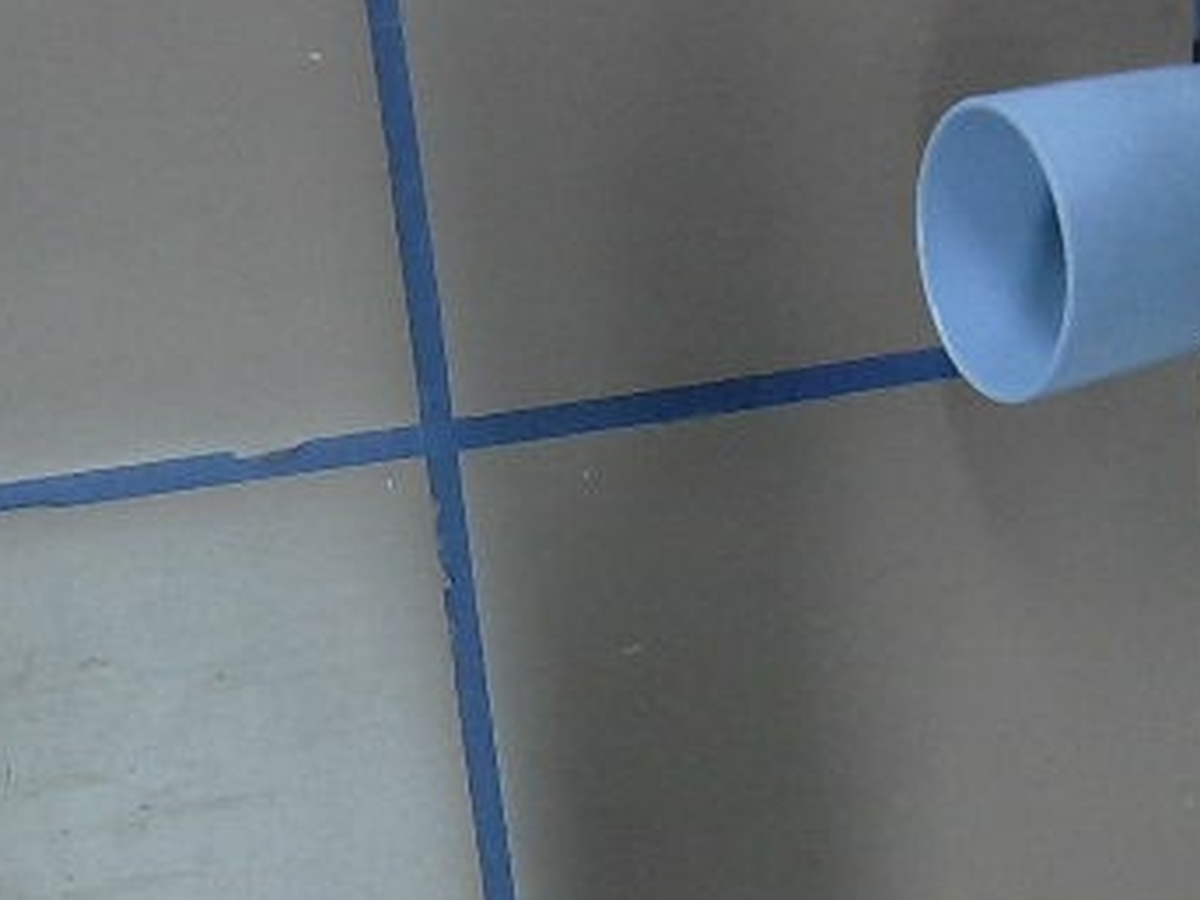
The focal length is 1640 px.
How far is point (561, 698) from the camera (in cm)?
51.3
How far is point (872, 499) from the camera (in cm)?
50.0
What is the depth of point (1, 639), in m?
0.511
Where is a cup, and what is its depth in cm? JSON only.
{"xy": [1082, 232], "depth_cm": 39.8}
